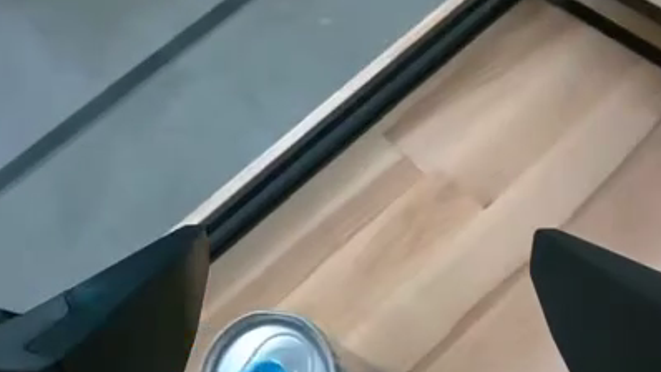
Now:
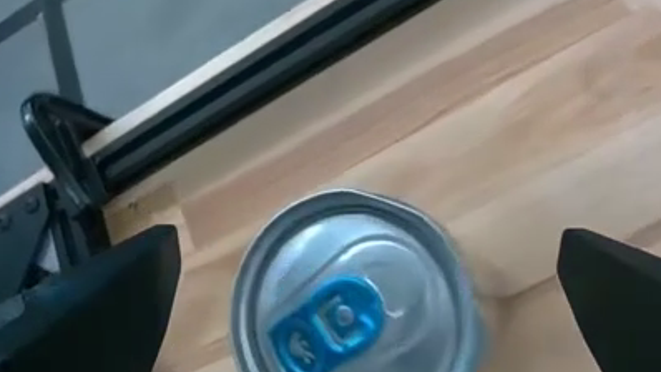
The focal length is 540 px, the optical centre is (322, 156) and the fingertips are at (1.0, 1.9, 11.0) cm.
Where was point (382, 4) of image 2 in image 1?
[265, 193]
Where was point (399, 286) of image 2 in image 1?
[292, 359]
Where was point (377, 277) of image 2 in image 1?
[280, 356]
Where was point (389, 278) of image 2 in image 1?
[286, 355]
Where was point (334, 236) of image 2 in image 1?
[254, 340]
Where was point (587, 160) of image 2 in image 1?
[419, 276]
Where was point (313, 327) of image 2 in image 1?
out of view
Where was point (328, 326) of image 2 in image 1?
out of view
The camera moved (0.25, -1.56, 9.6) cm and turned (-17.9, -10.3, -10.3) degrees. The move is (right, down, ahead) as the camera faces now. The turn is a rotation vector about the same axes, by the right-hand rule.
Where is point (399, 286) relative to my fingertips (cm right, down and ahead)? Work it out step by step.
Match in image 1: (292, 359)
Lens distortion: small
With the camera's turn undone = (292, 359) rotated by (17.9, 10.3, 10.3) degrees = (369, 183)
Disparity in y = 183 − 286 = -103 px
Pixels from centre = 183 − 156 = 27 px
Depth = (focal length × move down − pixels from centre × move ahead) / disparity = (540 × (-1.56) − 27 × 9.6) / (-103) = (-842.4 − 259.2) / (-103) = -1101.6 / (-103) = 10.7 cm
Right of the camera = (x − centre x) × depth / focal length = (399 − 322) × 10.7 / 540 = 1.5 cm
Down from the camera = (y − centre y) × depth / focal length = (286 − 156) × 10.7 / 540 = 2.6 cm
From the fingertips = (right, down, depth) − fingertips = (1.5, 2.6, 10.7) − (1.0, 1.9, 11.0) = (0.5, 0.7, -0.3) cm
Between the fingers? yes
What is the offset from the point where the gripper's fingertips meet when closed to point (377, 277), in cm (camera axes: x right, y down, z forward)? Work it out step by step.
Match in image 1: (280, 356)
Lens distortion: small
With the camera's turn undone = (280, 356) rotated by (17.9, 10.3, 10.3) degrees = (359, 178)
Disparity in y = 178 − 277 = -99 px
Pixels from centre = 178 − 156 = 22 px
Depth = (focal length × move down − pixels from centre × move ahead) / disparity = (540 × (-1.56) − 22 × 9.6) / (-99) = (-842.4 − 211.2) / (-99) = -1053.6 / (-99) = 10.6 cm
Right of the camera = (x − centre x) × depth / focal length = (377 − 322) × 10.6 / 540 = 1.1 cm
Down from the camera = (y − centre y) × depth / focal length = (277 − 156) × 10.6 / 540 = 2.4 cm
From the fingertips = (right, down, depth) − fingertips = (1.1, 2.4, 10.6) − (1.0, 1.9, 11.0) = (0.1, 0.5, -0.4) cm
Between the fingers? yes
